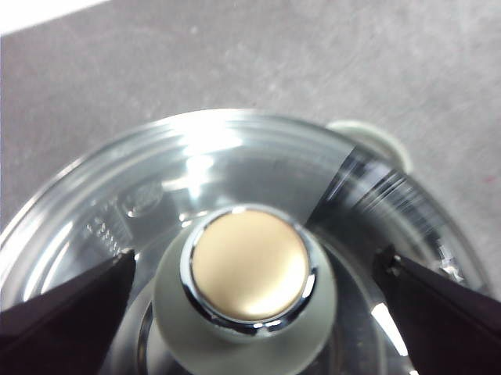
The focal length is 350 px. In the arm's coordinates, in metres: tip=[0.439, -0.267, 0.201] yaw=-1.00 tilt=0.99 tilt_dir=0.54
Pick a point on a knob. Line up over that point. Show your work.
Knob: at (249, 268)
Going straight down, the gripper lands at: (256, 259)
Offset right in the picture ~ -0.003 m
Offset up in the picture ~ -0.006 m
Picture right, in the arm's axes = (cos(yaw), sin(yaw)) = (cos(-1.00), sin(-1.00)) = (0.540, -0.841)
Picture up, in the arm's axes = (-sin(yaw), cos(yaw)) = (0.841, 0.540)
Move = offset right * picture right + offset up * picture up = -0.003 * (0.540, -0.841) + (-0.006) * (0.841, 0.540) = (-0.007, -0.001) m
Target = tip + move = (0.439, -0.267) + (-0.007, -0.001) = (0.432, -0.268) m
Length of the move = sqrt((-0.007)**2 + (-0.001)**2) = 0.007 m
Already lined up (within 0.02 m)? 0.007 < 0.02, so yes
